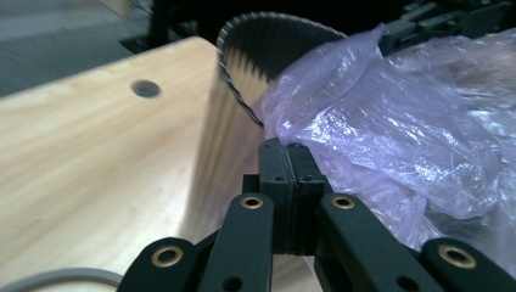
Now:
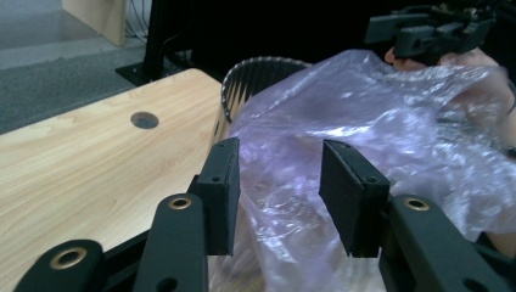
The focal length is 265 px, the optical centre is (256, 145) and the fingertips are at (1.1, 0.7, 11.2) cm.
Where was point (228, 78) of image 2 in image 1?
[223, 39]
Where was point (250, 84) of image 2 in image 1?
[249, 46]
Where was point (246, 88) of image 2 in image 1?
[245, 50]
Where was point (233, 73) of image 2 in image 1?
[228, 33]
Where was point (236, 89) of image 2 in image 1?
[234, 52]
